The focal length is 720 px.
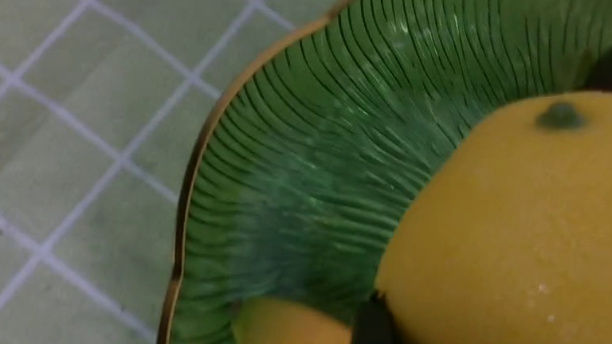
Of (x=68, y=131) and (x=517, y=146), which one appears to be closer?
(x=517, y=146)

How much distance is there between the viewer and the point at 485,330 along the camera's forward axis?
0.096 m

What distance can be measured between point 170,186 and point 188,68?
0.150ft

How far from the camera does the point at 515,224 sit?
100 mm

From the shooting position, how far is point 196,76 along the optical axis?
26.3cm

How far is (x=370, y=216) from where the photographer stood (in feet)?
0.691

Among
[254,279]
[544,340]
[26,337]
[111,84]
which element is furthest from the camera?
[111,84]

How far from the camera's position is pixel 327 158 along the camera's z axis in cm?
21.0

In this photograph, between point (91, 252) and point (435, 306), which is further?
point (91, 252)

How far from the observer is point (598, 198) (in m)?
0.099

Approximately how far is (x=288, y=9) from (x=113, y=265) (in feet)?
0.381

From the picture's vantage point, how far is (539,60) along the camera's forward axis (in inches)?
8.96

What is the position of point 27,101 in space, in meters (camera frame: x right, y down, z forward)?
(-0.096, -0.024, 0.250)

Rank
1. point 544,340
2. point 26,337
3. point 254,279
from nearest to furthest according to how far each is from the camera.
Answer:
1. point 544,340
2. point 254,279
3. point 26,337

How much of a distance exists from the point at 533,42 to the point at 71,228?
0.160 metres

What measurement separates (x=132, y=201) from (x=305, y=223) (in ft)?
0.229

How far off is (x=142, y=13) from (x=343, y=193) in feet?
0.369

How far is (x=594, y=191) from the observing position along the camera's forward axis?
0.100 metres

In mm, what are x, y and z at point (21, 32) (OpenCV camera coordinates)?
(-101, -50, 258)

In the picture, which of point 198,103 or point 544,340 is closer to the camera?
point 544,340

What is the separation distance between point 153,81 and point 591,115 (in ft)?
0.588

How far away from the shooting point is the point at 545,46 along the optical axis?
227 millimetres

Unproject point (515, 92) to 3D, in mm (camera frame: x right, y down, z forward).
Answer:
(66, -25, 230)
